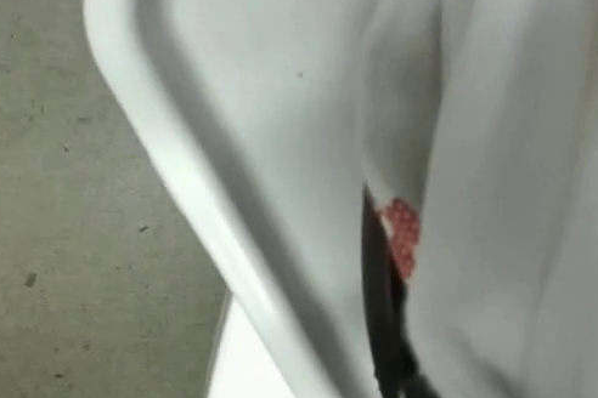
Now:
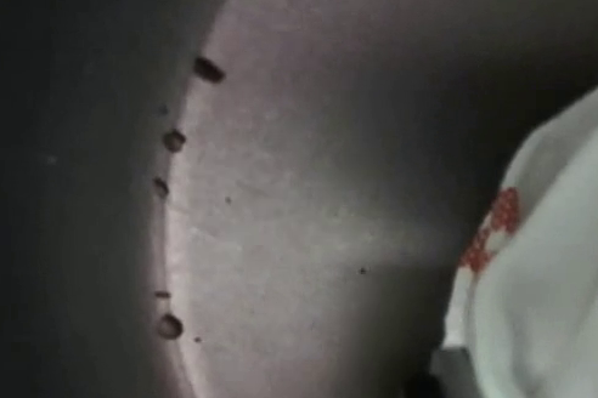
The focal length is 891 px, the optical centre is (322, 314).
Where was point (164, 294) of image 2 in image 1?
hidden
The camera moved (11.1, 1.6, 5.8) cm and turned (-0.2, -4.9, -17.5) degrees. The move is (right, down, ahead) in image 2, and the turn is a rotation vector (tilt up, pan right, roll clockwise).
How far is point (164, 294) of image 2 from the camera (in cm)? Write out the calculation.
Same point in image 1: hidden, so can't triangulate
Estimated depth: about 21.0 cm
